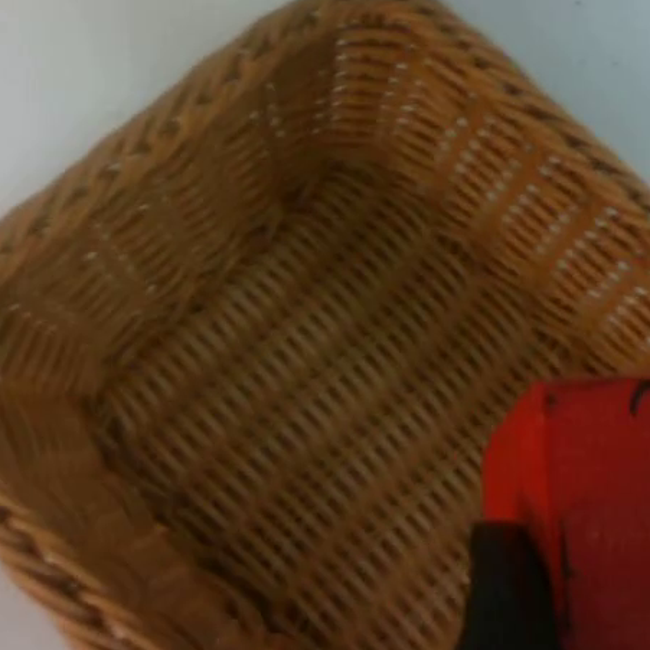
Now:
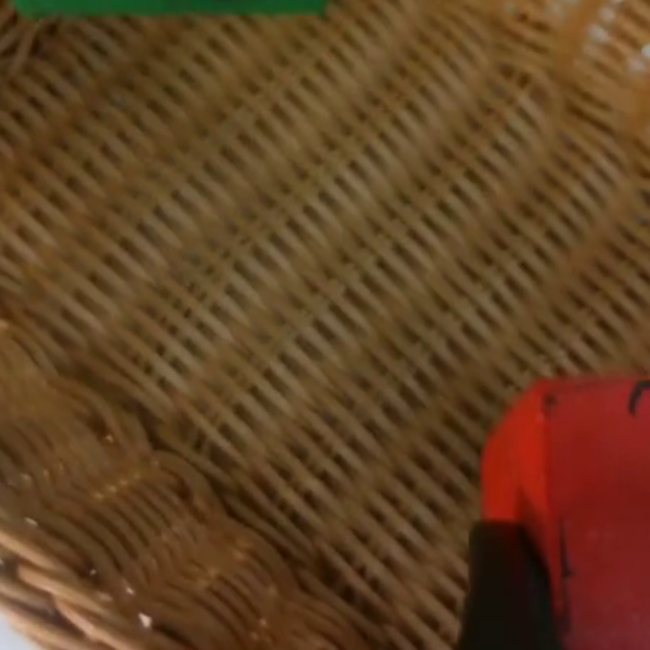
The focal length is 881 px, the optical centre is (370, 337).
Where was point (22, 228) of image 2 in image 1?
[173, 447]
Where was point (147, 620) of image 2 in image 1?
out of view
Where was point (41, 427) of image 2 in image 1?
[207, 619]
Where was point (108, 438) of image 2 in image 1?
[243, 622]
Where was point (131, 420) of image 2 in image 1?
[256, 605]
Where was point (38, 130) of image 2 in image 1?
[187, 369]
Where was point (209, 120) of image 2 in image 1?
[317, 365]
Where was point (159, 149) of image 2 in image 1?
[279, 386]
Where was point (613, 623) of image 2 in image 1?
moved
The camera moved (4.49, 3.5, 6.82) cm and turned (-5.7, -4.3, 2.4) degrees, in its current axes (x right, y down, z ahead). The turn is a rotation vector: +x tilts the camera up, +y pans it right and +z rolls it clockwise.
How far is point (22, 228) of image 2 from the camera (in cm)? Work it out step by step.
Same point in image 1: (173, 447)
Lens distortion: small
Corrected for the turn = (173, 447) rotated by (5.7, 4.3, -2.4) degrees = (246, 364)
Disparity in x = 246 - 22 = 224 px
Pixels from centre = 246 - 370 = -124 px
Depth = (focal length * move right - pixels from centre * move ahead) / disparity = (881 * 4.49 - (-124) * 6.82) / 224 = (3955.69 - (-845.68)) / 224 = 4801.37 / 224 = 21.4 cm
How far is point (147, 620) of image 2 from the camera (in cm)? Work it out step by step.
Same point in image 1: out of view, so can't triangulate
Estimated depth ≈ 15.5 cm
